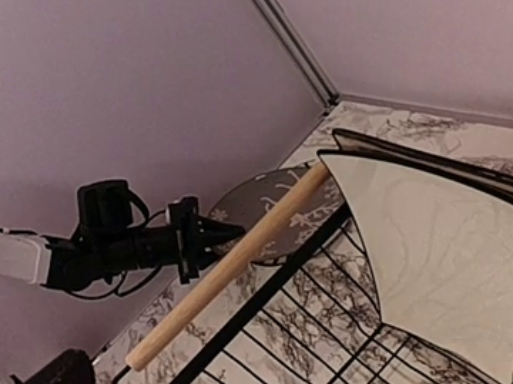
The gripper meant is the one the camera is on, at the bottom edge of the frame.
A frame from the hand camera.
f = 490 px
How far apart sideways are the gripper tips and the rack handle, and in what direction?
right: 13 millimeters

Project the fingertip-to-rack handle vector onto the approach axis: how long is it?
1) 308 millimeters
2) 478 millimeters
1

